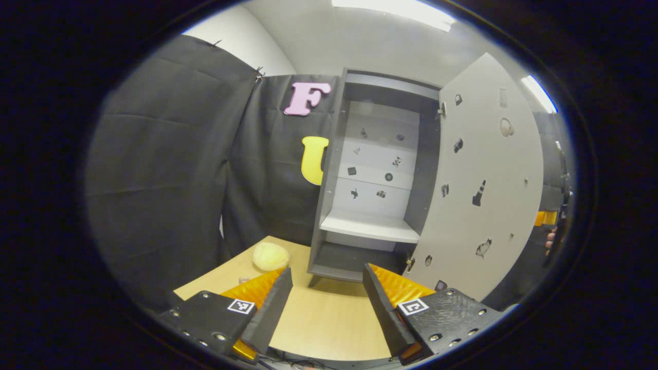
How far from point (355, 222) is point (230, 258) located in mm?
1116

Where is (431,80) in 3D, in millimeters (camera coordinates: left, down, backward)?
(-869, -1021, -896)

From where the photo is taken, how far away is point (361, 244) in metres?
0.78

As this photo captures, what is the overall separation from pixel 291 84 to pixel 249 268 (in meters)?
1.36

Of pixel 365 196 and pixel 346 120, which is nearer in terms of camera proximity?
pixel 346 120

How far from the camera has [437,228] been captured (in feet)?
1.27

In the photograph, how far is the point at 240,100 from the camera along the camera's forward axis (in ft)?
3.02

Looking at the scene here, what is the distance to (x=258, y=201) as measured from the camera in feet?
3.29

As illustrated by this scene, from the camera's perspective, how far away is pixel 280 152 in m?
0.98

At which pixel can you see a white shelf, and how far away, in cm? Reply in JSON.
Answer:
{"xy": [367, 226], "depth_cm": 59.0}

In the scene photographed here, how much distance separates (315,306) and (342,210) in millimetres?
511

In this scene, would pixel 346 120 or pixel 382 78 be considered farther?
pixel 346 120

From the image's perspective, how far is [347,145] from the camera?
2.571ft

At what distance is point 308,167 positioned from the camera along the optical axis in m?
0.95

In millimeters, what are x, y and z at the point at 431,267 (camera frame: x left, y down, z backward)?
(-288, 257, -342)

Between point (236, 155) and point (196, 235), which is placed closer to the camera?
point (196, 235)

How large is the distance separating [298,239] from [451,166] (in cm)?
96.1

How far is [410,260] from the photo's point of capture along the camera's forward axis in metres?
0.49

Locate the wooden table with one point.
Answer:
[329,329]

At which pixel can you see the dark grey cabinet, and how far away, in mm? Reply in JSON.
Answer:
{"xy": [329, 180], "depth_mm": 535}
